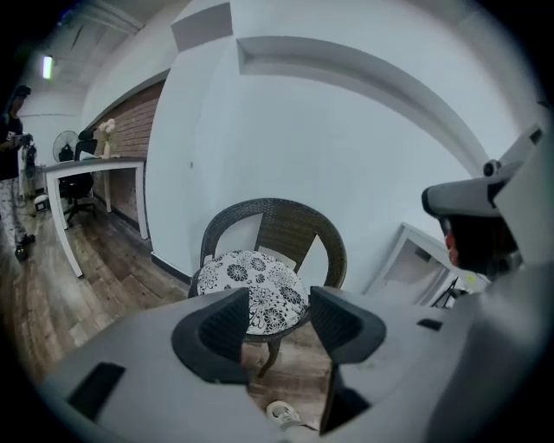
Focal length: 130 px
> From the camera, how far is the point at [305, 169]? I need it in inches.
about 23.7 inches
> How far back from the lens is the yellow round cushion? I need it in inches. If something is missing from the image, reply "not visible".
not visible
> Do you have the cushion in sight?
yes
